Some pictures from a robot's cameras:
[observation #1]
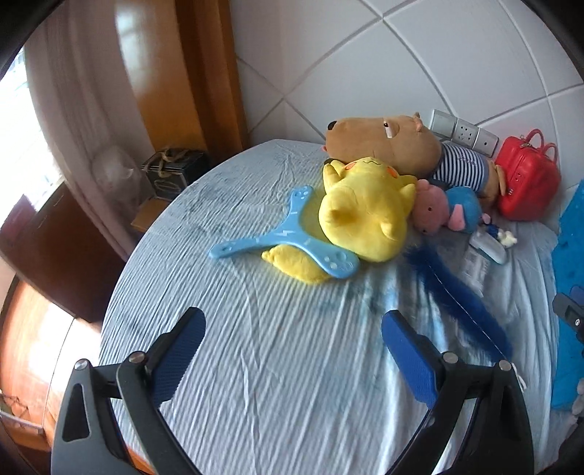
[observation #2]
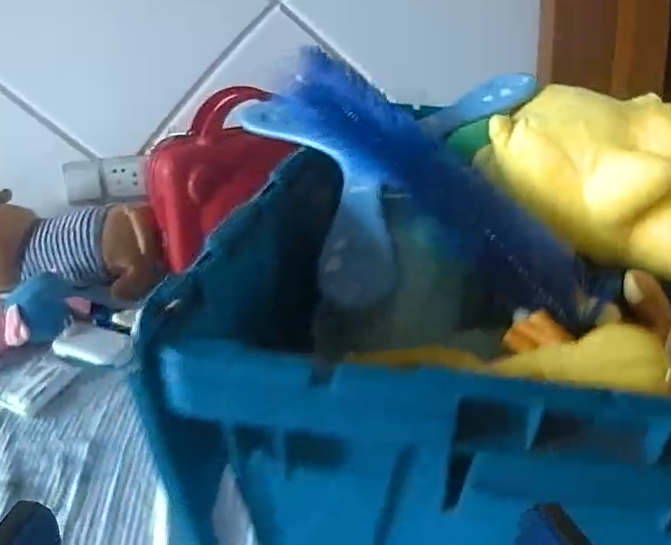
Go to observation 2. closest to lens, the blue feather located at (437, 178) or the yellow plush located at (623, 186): The yellow plush
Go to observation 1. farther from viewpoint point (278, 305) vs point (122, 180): Point (122, 180)
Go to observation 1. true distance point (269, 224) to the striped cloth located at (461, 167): 481 mm
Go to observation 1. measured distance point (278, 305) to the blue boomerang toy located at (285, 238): 118 mm
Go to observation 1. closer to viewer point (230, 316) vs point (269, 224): Point (230, 316)
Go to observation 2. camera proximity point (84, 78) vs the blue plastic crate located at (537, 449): The blue plastic crate located at (537, 449)
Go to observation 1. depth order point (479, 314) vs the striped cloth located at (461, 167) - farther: The striped cloth located at (461, 167)
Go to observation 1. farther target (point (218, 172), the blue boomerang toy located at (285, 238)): Point (218, 172)
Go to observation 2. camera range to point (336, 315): 344 mm
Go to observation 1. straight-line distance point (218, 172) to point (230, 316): 410 mm
